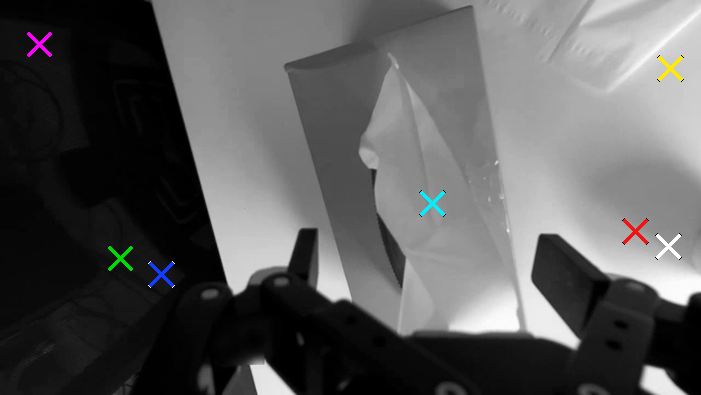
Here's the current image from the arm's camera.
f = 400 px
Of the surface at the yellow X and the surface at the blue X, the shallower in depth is the surface at the yellow X.
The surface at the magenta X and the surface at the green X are 11.0 in apart.
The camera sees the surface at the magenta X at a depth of 18.5 in.
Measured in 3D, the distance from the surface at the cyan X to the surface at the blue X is 21.5 in.
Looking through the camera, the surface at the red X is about 13.2 in away.
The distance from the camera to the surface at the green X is 21.9 in.
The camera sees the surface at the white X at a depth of 13.0 in.
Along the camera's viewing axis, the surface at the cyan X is 6.0 in out.
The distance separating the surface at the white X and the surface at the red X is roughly 1.1 in.
